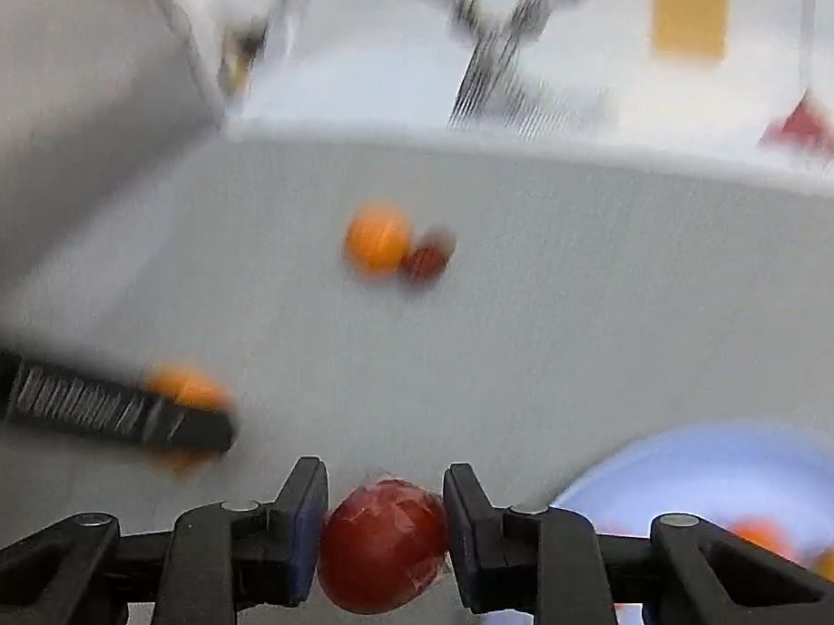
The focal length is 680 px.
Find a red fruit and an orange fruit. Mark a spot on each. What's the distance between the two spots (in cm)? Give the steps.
Red fruit: pixel (385, 542), depth ≈ 12.3 cm
Orange fruit: pixel (380, 236), depth ≈ 37.2 cm
Offset across the image ≈ 8.8 cm
Depth offset = 37.2 - 12.3 = 24.9 cm
Straight-line distance = √(offset across the image² + depth offset²) = √(8.8² + 24.9²) = 26.4 cm
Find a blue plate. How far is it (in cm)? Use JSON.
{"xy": [722, 473], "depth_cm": 25.6}
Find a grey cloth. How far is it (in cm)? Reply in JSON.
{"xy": [53, 75], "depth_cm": 36.0}
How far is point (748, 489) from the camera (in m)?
0.251
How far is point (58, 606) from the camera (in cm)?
6.4
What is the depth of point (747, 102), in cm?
44.6
